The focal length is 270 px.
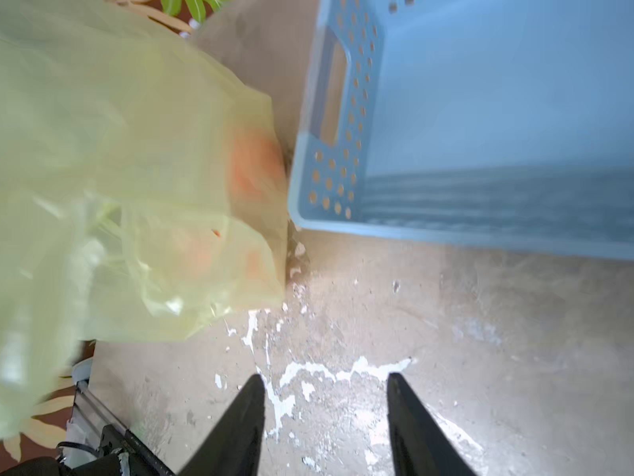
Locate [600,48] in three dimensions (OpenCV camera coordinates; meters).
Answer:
(0.178, -0.111, 0.163)

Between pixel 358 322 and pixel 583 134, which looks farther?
pixel 358 322

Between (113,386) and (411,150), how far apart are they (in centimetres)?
64.0

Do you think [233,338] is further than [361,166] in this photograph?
Yes

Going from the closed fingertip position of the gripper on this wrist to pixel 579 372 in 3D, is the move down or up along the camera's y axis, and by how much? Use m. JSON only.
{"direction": "down", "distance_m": 0.022}

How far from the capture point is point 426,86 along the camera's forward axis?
22.8 cm

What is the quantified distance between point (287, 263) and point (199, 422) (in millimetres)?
231

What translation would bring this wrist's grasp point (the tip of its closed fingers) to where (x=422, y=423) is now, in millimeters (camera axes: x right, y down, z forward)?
(25, -5, -25)

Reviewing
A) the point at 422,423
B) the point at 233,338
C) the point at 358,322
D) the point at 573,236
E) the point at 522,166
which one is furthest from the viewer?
the point at 233,338

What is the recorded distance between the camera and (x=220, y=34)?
48.1 centimetres

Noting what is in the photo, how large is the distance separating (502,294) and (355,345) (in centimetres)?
11.9

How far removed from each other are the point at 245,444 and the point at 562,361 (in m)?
0.184

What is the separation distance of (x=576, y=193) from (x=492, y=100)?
83 millimetres

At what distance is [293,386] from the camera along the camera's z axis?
26.7 centimetres

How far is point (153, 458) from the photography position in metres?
0.395

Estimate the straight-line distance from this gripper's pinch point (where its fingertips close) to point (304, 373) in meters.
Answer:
0.182

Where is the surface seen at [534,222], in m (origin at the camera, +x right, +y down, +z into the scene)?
(0.142, -0.009, 0.170)

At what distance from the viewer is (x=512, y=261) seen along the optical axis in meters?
0.175

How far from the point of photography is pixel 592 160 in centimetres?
15.8

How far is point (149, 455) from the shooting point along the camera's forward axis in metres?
0.401

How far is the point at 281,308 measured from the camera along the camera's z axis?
29.1 cm

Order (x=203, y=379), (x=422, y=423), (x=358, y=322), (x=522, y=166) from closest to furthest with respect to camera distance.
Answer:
(x=422, y=423), (x=522, y=166), (x=358, y=322), (x=203, y=379)

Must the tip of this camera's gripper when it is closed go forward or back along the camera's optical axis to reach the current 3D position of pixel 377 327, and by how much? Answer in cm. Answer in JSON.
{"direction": "forward", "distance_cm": 12.9}

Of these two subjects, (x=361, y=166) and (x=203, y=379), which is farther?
(x=203, y=379)

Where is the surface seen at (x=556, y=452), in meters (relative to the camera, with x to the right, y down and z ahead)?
(0.138, 0.115, 0.150)

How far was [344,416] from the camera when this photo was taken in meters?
0.230

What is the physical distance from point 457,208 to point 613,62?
0.117m
